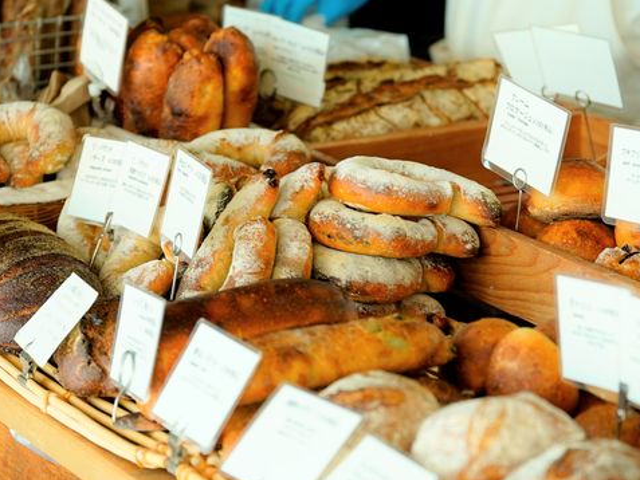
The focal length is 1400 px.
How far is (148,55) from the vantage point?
8.21 feet

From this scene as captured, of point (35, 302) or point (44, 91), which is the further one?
point (44, 91)

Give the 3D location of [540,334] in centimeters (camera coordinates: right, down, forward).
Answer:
(24, 11, 156)

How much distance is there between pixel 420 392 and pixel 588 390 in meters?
0.18

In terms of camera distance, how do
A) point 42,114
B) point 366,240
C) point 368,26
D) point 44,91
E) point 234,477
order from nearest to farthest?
point 234,477 → point 366,240 → point 42,114 → point 44,91 → point 368,26

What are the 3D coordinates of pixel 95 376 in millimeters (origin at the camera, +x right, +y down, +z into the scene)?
(-266, 162, 1661)

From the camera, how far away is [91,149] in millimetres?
2022

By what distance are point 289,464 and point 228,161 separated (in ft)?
2.54

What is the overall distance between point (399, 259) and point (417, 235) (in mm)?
44

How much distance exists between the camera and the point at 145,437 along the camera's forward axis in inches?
62.7

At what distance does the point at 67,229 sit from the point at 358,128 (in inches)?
29.5

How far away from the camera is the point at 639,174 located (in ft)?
5.61

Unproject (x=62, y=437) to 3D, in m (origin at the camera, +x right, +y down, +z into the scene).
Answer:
(-0.31, 0.24, 1.68)

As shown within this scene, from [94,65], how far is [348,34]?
2.79 feet

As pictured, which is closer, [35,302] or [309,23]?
[35,302]

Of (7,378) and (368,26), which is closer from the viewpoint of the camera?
(7,378)

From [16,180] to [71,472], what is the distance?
616 millimetres

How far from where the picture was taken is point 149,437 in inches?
63.0

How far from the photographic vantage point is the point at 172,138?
2.41 meters

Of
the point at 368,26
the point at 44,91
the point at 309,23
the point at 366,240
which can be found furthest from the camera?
the point at 368,26

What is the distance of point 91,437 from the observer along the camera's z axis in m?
1.62

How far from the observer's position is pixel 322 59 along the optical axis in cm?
262

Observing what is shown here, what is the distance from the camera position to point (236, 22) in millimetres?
2734
